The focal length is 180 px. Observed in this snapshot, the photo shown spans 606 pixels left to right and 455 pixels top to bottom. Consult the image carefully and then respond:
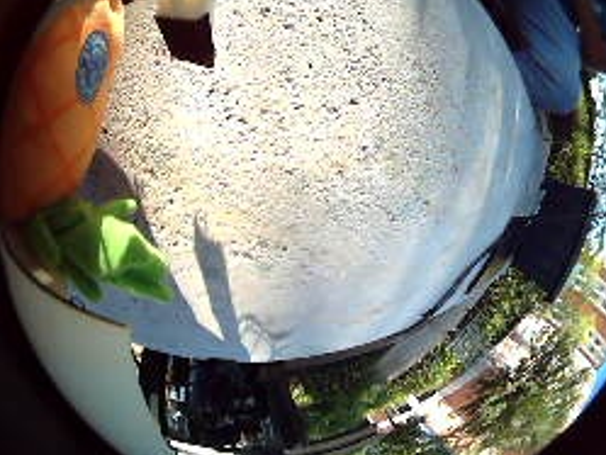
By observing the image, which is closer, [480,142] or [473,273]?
[480,142]

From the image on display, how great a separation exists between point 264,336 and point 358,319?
126 millimetres

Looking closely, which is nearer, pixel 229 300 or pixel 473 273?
pixel 229 300

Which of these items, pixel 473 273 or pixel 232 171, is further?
pixel 473 273

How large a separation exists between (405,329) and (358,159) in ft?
1.303

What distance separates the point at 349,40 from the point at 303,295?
207 millimetres

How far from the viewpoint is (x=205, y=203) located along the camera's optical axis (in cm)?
10.7

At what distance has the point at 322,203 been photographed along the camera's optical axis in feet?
0.413

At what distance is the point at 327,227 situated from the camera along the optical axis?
5.43 inches

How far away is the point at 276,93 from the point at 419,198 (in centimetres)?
15.0

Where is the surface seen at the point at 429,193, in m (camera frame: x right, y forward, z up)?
(0.121, 0.149, 0.028)

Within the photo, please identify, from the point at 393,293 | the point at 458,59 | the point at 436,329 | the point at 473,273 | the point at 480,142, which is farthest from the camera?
the point at 436,329

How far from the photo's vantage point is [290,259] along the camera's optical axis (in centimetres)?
14.6

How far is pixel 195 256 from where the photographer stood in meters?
0.126

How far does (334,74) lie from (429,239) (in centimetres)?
20.0

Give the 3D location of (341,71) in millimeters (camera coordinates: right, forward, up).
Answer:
(21, 82, 91)

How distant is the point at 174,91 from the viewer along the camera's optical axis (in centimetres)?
6.9

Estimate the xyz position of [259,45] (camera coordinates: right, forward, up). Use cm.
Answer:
(-2.8, 6.6, 9.4)

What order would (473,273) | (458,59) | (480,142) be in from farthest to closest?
1. (473,273)
2. (480,142)
3. (458,59)

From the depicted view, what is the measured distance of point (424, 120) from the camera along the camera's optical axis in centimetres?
10.9

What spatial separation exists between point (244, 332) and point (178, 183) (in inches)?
6.79

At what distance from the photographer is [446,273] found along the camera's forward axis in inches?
10.27

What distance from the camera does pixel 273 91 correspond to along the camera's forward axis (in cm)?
8.2
